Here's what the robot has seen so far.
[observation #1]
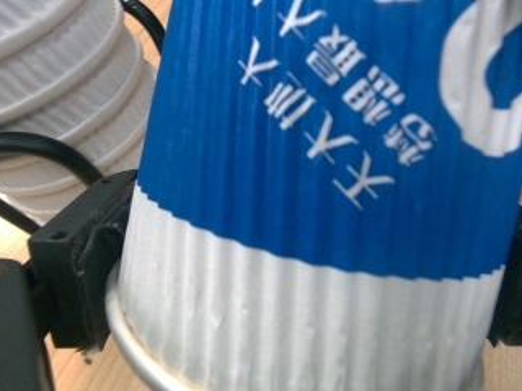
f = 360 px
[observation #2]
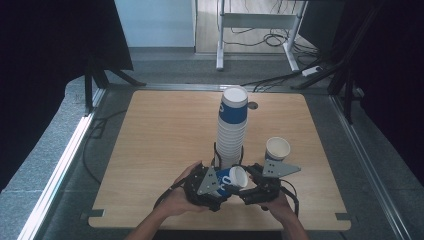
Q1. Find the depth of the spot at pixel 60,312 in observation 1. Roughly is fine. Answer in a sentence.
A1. The camera depth at the spot at pixel 60,312 in observation 1 is 7 centimeters.

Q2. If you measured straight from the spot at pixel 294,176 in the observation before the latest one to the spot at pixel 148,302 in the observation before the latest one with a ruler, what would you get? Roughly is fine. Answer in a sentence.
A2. A straight line from the spot at pixel 294,176 in the observation before the latest one to the spot at pixel 148,302 in the observation before the latest one would be 4 centimeters long.

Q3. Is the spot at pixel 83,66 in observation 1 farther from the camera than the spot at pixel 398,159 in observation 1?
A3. Yep

